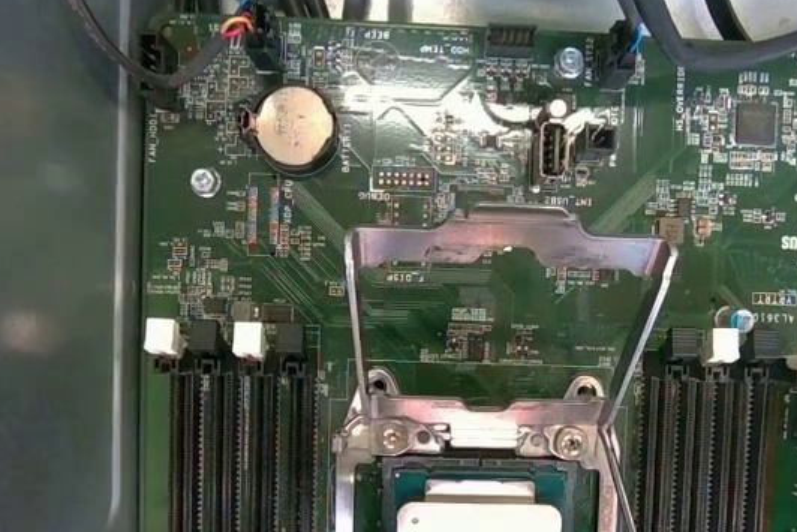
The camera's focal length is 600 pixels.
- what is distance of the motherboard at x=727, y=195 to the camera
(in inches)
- 6.3 inches
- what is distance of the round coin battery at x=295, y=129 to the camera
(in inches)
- 5.9 inches
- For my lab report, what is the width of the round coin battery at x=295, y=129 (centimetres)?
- 2.3 centimetres
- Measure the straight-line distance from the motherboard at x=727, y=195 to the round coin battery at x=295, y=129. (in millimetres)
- 115 millimetres
